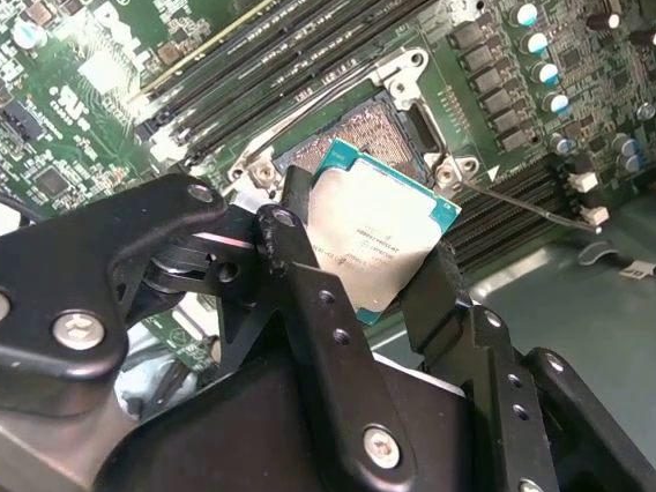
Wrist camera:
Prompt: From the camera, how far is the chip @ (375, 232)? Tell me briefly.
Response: The camera is separated from the chip @ (375, 232) by 141 mm.

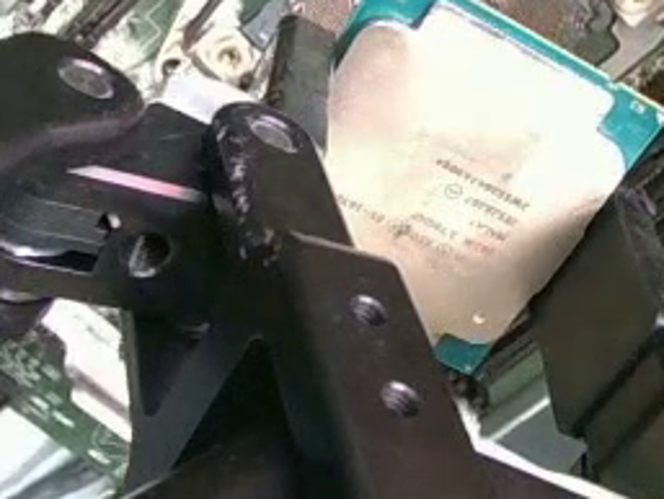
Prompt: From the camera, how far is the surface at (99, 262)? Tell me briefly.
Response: The camera is separated from the surface at (99, 262) by 105 mm.

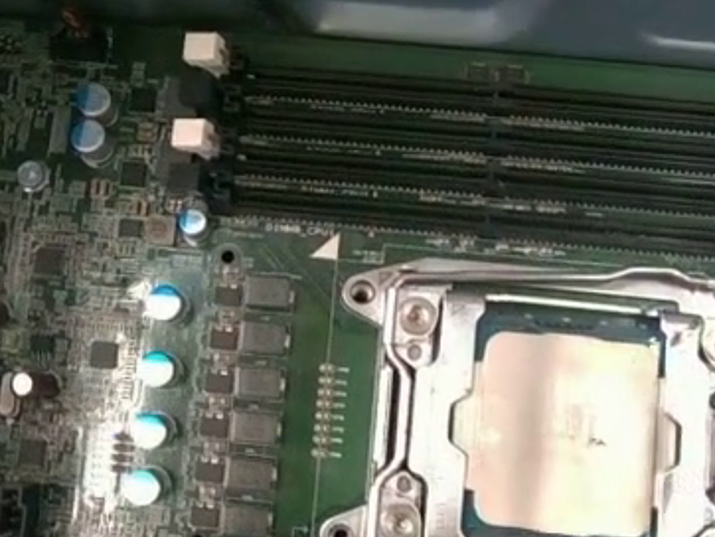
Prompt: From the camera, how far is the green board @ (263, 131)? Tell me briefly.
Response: The camera is separated from the green board @ (263, 131) by 190 mm.

